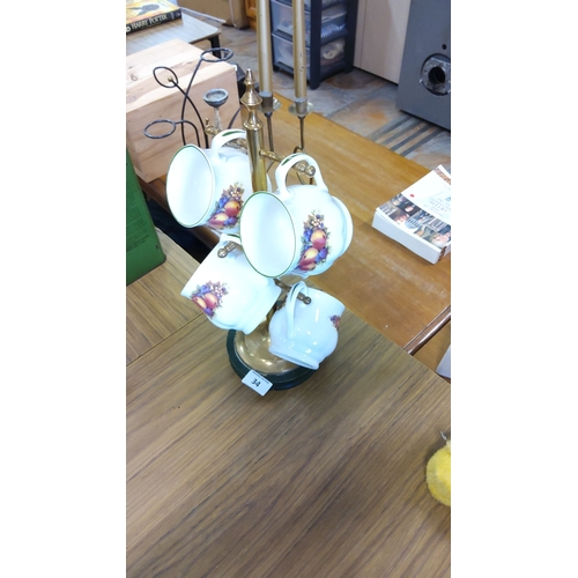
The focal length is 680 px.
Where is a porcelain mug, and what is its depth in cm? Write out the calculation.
Pixel: (295, 225)
Edges: (256, 268), (327, 190)
Apparent size = sqrt((327 - 256)^2 + (268 - 190)^2) = 105 px
True size ≈ 9.9 cm
Depth = focal length * true size / apparent size = 680 * 9.9 / 105 = 64.1 cm
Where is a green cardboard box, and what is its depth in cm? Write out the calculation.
Pixel: (139, 230)
Edges: (127, 150), (145, 274)
Apparent size = sqrt((145 - 127)^2 + (274 - 150)^2) = 125 px
True size ≈ 16.3 cm
Depth = focal length * true size / apparent size = 680 * 16.3 / 125 = 88.7 cm
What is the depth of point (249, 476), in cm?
72.4
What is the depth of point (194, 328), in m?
0.843
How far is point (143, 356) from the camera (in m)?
0.815
